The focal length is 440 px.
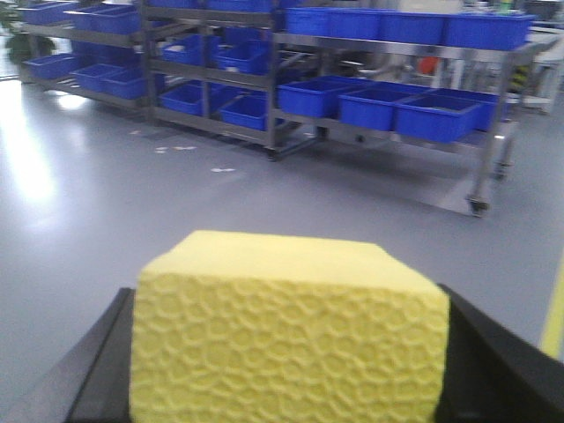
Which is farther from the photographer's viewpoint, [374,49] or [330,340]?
[374,49]

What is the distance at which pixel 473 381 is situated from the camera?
0.09 metres

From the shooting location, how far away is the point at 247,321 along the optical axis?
0.08 metres

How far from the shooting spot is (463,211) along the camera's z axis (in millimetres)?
2453

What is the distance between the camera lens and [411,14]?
2.27 m

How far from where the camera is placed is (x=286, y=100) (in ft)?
9.48

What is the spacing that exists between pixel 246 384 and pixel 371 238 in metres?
2.16

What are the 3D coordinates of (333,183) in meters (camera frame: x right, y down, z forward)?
(0.334, -0.080, 2.802)

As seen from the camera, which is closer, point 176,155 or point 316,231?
point 316,231

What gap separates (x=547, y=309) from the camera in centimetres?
169.6

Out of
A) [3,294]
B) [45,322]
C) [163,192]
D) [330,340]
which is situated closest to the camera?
[330,340]

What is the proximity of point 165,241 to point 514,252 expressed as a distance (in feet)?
5.48

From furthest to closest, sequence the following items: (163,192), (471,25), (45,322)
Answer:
(163,192) → (471,25) → (45,322)

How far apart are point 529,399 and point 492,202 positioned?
274.4 cm

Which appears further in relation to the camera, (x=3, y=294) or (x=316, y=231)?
(x=316, y=231)

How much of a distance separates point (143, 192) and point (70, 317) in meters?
1.11

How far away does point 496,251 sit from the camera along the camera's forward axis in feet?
6.79

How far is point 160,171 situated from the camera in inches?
116.56

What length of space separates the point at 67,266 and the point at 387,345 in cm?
213.9

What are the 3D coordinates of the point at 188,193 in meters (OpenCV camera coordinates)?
(-0.570, -0.017, 2.655)

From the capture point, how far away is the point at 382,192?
2.68m

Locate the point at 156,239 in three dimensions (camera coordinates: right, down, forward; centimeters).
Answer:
(-62.4, 21.5, 217.3)

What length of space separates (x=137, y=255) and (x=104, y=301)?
0.33 m
